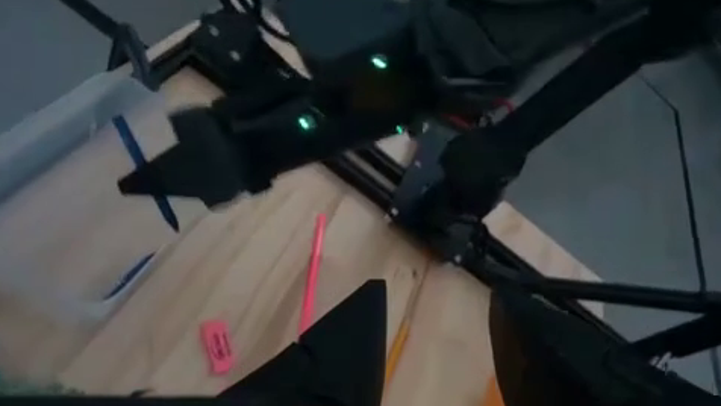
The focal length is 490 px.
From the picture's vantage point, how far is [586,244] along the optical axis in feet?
8.166

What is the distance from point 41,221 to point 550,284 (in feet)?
1.882

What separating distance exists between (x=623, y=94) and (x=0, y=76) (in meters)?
4.013

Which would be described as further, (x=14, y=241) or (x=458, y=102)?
(x=14, y=241)

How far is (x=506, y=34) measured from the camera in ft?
0.913

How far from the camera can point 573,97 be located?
470mm

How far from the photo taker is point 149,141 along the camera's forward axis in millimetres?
533

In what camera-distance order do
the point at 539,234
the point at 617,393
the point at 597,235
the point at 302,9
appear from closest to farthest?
1. the point at 617,393
2. the point at 302,9
3. the point at 539,234
4. the point at 597,235

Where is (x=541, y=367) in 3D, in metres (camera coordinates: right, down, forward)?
(0.029, 0.026, 0.075)

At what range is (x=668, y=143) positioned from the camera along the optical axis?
3.861 meters

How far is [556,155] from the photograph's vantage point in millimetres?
2819

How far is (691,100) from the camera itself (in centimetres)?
477.0

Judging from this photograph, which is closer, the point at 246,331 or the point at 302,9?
the point at 302,9

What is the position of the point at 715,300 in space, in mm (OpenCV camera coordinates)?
(433, 119, 554)

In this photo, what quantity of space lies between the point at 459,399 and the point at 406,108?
1.313ft

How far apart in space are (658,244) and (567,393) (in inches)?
132.88

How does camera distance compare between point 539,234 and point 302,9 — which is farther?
point 539,234

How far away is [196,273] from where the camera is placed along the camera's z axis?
0.483 meters

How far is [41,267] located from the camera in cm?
42.1

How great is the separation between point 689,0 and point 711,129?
17.921 ft

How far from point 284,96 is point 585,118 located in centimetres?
337.9

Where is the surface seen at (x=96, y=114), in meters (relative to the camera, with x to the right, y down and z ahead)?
(-0.249, -0.083, 0.489)

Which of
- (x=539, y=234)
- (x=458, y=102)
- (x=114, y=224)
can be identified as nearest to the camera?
(x=458, y=102)
